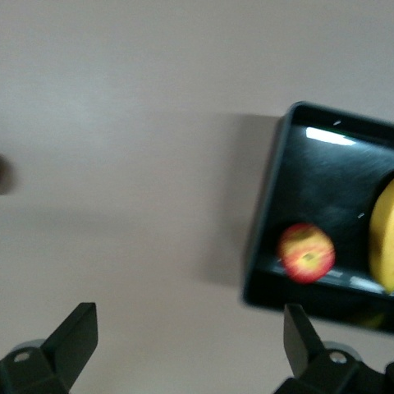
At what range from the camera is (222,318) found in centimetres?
49.2

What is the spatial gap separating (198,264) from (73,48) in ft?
1.129

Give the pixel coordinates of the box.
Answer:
(269,206)

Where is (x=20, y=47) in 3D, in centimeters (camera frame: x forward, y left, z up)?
(43.2, 23.4, 19.9)

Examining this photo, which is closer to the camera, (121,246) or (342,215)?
(342,215)

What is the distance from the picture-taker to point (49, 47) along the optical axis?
1.410ft

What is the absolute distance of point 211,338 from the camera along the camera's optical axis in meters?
0.500

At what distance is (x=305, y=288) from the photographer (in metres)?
0.451

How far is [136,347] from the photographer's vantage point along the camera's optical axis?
510 millimetres

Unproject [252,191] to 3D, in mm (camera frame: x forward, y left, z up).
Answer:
(451, -79, 9)

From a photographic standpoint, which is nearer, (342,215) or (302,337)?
(302,337)

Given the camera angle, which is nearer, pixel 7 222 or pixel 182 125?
pixel 182 125

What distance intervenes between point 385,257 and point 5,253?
550 millimetres

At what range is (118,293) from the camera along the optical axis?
494 millimetres

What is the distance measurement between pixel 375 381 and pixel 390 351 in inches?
19.83

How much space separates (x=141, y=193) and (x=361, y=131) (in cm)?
30.8

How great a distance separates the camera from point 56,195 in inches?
18.48

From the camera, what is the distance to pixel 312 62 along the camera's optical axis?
0.413 m
